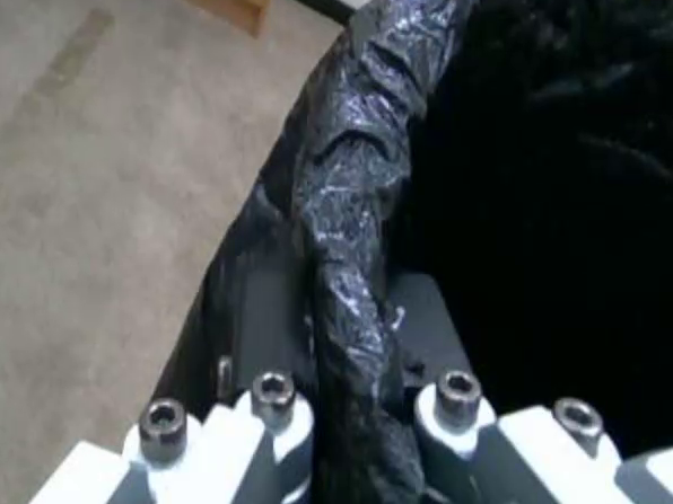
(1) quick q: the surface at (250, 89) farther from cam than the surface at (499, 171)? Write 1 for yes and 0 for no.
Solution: 1
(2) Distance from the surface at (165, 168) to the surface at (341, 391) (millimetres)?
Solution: ~764 mm
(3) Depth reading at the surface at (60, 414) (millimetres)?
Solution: ~499 mm
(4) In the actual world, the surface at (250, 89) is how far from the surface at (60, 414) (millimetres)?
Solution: ~691 mm
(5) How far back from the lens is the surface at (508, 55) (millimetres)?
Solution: ~177 mm
